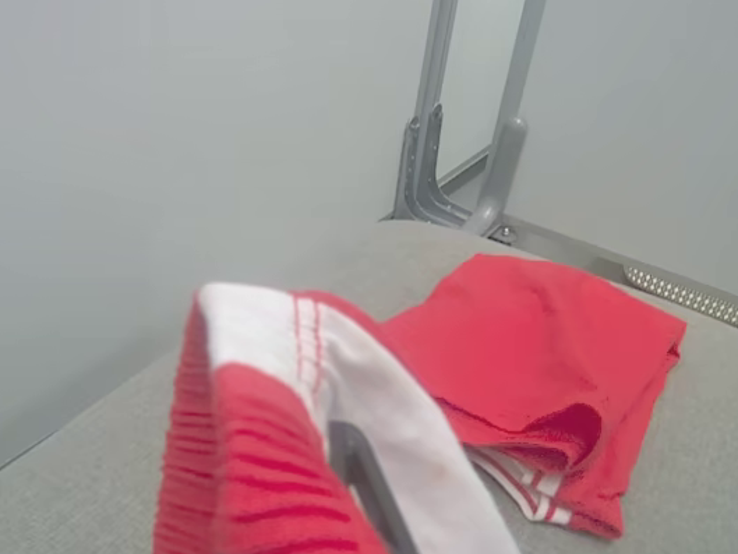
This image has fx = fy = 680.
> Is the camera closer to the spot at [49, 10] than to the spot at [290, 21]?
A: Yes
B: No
A
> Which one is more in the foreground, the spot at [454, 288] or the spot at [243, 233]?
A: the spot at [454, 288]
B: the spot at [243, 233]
A
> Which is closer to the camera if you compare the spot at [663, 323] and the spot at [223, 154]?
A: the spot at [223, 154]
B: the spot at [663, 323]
B
